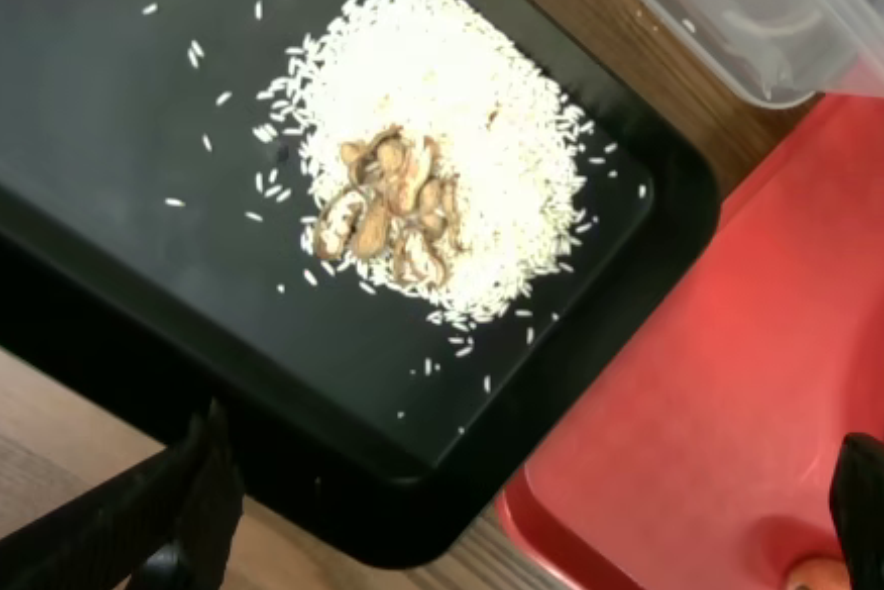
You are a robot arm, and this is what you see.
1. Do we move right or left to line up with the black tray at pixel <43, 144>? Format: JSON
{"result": "left"}
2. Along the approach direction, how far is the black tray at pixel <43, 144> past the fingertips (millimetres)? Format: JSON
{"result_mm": 144}
